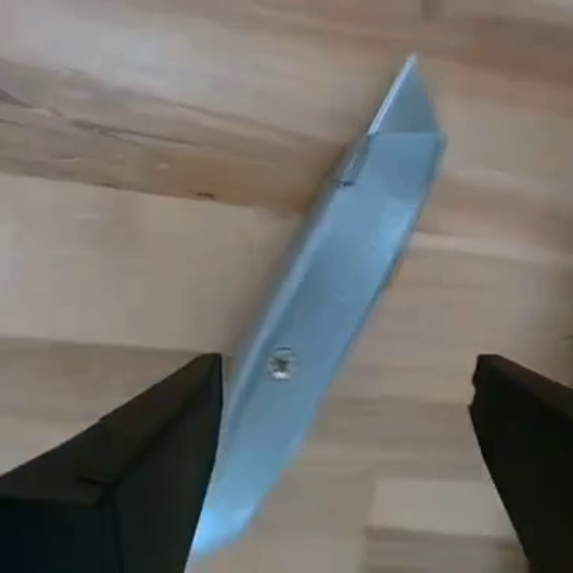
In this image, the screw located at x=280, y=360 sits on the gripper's left.
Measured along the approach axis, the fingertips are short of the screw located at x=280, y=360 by 1.7 inches.
